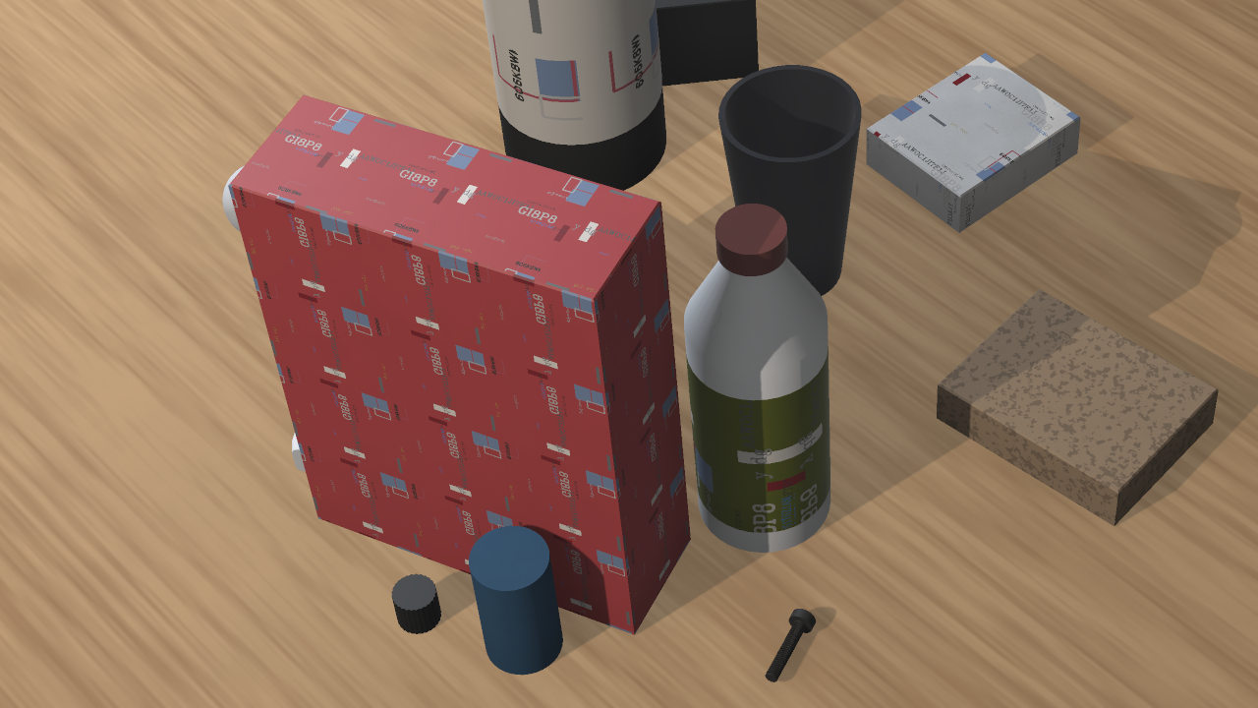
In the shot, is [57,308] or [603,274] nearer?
[603,274]

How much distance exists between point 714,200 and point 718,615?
268 mm

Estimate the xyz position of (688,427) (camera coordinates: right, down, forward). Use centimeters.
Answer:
(2.9, 3.6, 118.6)

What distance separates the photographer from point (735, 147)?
115.9 centimetres

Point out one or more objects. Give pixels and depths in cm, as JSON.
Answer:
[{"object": "bolt", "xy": [798, 627], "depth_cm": 109.3}, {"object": "box", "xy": [972, 142], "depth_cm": 126.4}]

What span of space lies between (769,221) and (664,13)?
321 millimetres

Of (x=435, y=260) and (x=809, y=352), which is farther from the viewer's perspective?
(x=809, y=352)

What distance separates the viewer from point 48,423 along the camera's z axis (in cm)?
121.7

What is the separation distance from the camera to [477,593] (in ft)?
3.492

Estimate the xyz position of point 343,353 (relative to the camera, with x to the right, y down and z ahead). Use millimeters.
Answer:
(-123, 0, 1049)

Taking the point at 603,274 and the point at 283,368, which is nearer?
the point at 603,274

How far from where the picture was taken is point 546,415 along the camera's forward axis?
1011 mm

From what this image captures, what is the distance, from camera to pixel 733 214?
102.4 centimetres

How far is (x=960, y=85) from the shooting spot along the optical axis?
1.294m

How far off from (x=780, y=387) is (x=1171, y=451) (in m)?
0.209

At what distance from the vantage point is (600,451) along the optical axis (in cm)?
101.2

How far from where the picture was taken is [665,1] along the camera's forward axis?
131.2 centimetres

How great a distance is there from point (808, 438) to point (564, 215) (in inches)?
7.02
